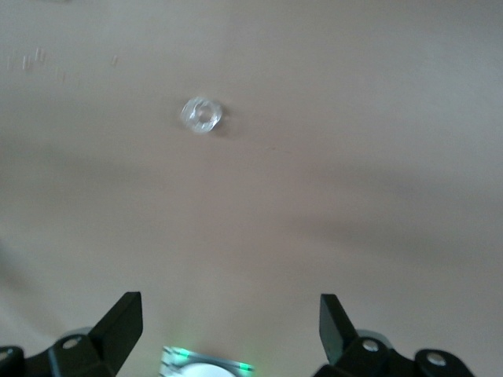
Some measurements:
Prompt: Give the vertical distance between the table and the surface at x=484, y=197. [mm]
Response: 0 mm

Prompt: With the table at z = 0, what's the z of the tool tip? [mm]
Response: 358 mm

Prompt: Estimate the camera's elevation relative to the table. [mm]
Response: 491 mm

